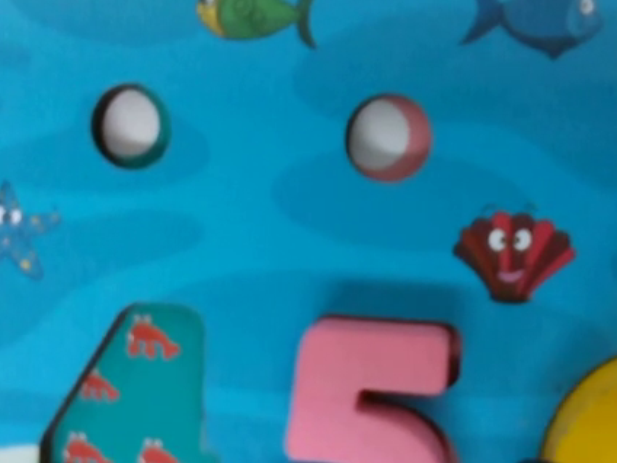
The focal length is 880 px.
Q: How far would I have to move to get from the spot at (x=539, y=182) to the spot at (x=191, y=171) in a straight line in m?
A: roughly 0.052 m
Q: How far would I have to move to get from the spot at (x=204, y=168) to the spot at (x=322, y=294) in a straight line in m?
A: roughly 0.027 m
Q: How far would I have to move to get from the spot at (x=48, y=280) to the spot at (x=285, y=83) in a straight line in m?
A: roughly 0.050 m
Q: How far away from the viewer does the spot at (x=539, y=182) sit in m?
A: roughly 0.128 m
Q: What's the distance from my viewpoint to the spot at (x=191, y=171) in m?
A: roughly 0.136 m
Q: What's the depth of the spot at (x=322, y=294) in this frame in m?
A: roughly 0.135 m
